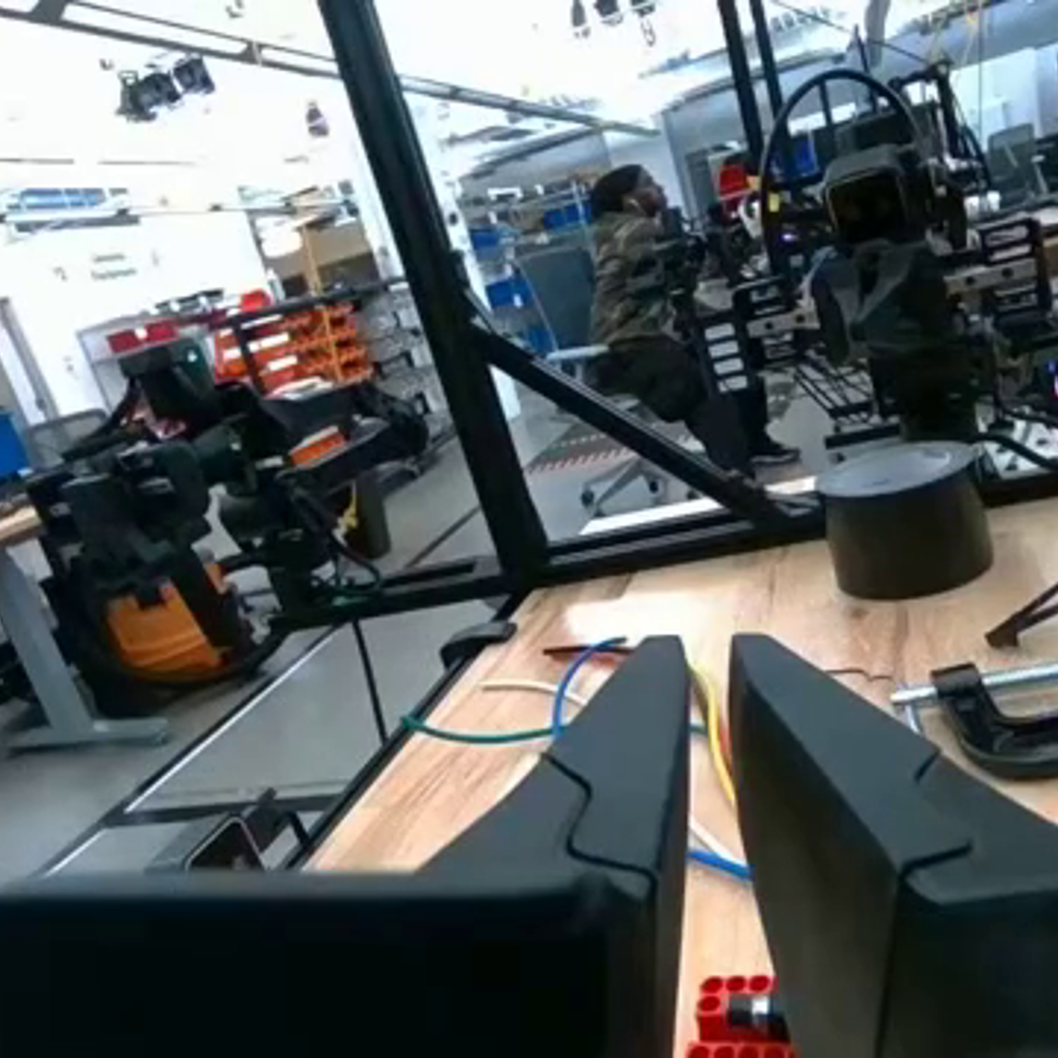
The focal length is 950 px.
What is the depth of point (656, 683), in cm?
8.9
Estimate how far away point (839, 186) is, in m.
0.564
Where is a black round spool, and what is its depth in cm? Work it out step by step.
Position in the image: (903, 512)
Edges: (830, 537), (983, 506)
Apparent span = sqrt((983 - 830)**2 + (537 - 506)**2) = 156 px
True span ~ 9.7 cm
Distance from the camera = focal length * true span / apparent span = 950 * 9.7 / 156 = 59.1 cm
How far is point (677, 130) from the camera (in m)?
5.202
